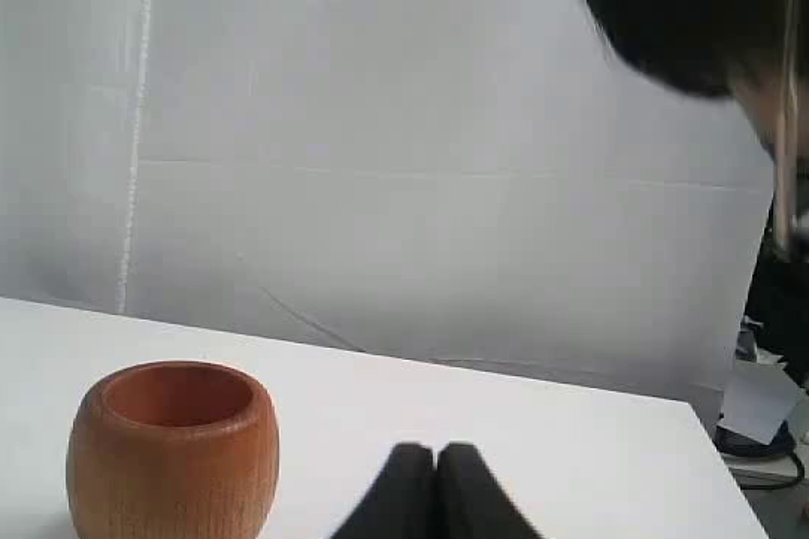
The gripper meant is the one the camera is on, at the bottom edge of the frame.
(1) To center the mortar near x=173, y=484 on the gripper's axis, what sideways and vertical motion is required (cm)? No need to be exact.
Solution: 12 centimeters to the left, then 12 centimeters down.
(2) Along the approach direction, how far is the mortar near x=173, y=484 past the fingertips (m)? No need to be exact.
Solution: 0.20 meters.
